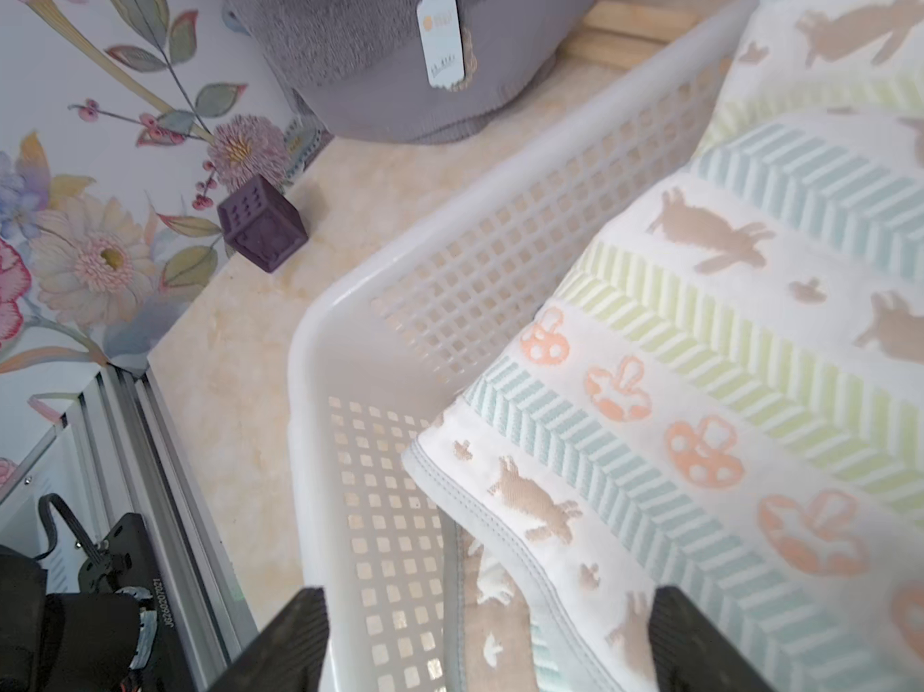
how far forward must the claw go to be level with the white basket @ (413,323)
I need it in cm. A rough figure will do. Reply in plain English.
The white basket is 19 cm ahead.
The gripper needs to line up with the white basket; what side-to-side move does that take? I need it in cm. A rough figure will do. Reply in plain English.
Approximately 5 cm left.
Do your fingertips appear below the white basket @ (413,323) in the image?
Yes.
